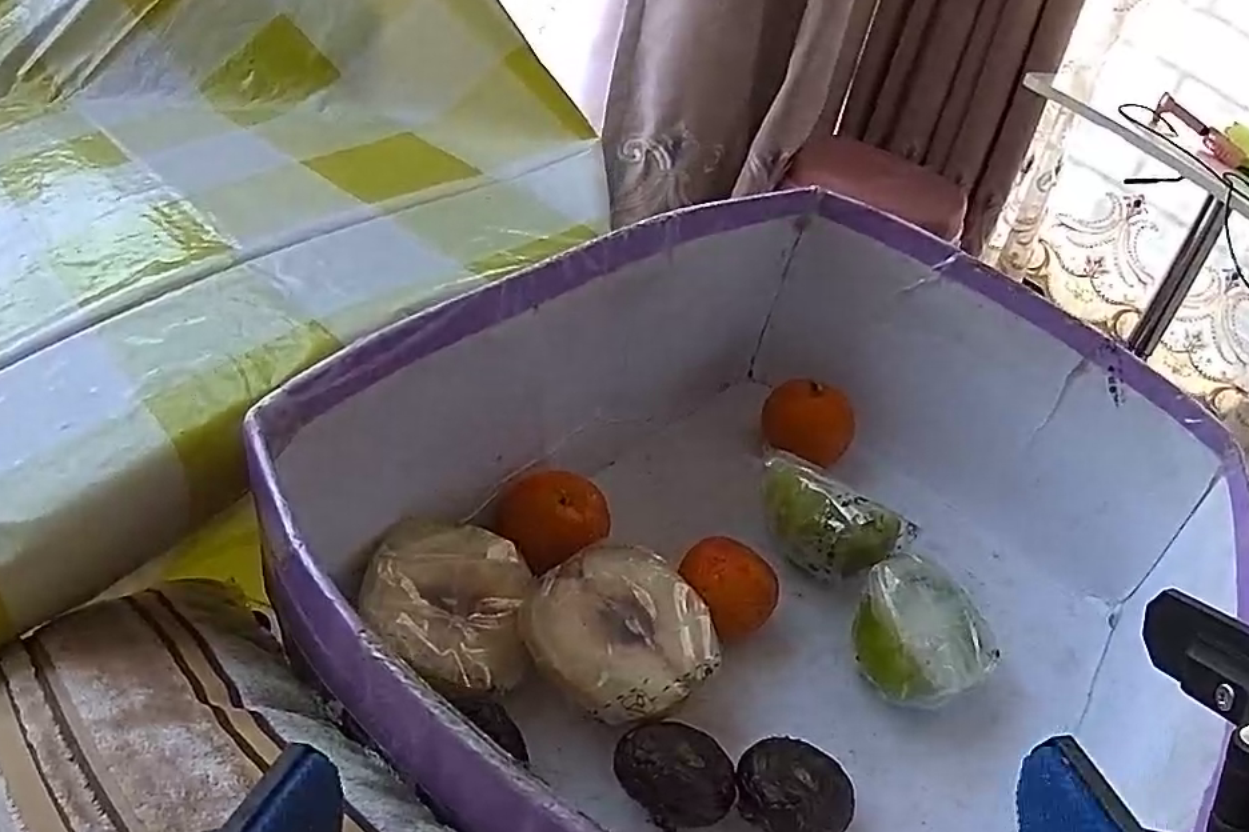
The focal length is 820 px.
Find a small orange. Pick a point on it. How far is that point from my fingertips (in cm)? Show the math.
Where the fingertips would meet: pixel (679, 737), depth ≈ 13.1 cm
Small orange: pixel (731, 579), depth ≈ 29.5 cm
Ahead = object depth - fingertip depth = 29.5 - 13.1 = 16.4 cm
Right of the fingertips ≈ 1.9 cm
Down from the fingertips ≈ -1.5 cm
Distance = √(ahead² + right² + down²) = √(16.4² + 1.9² + (-1.5)²) = 16.6 cm
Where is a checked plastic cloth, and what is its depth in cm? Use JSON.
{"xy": [12, 170], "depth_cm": 24.8}
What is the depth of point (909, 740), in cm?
29.7
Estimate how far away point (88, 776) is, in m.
0.123
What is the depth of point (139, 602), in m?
0.184
